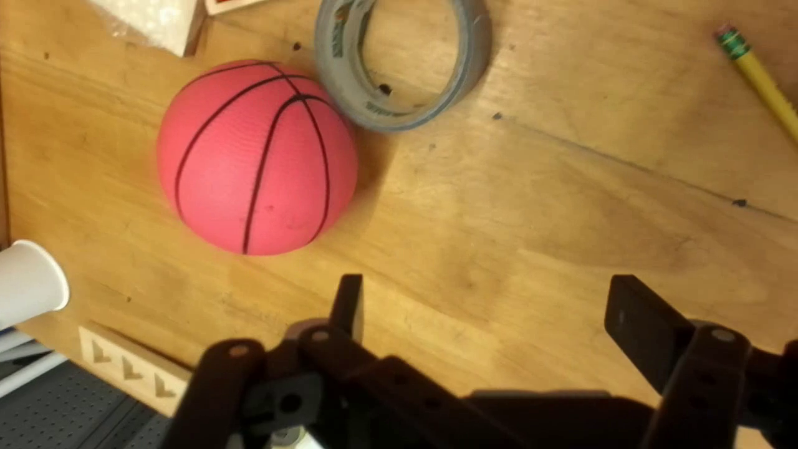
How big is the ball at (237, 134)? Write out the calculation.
True size ~ 11.1 cm
Opposite edges: (195, 78), (315, 238)
Apparent size = sqrt((315 - 195)**2 + (238 - 78)**2) = 200 px
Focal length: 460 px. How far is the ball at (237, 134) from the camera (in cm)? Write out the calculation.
Distance from the camera = focal length * true size / apparent size = 460 * 11.1 / 200 = 25.5 cm
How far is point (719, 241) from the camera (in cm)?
26.7
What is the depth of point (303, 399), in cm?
11.4
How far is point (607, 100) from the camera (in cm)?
25.9
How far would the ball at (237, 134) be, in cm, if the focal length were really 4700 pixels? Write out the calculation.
Distance from the camera = focal length * true size / apparent size = 4700 * 11.1 / 200 = 260.9 cm
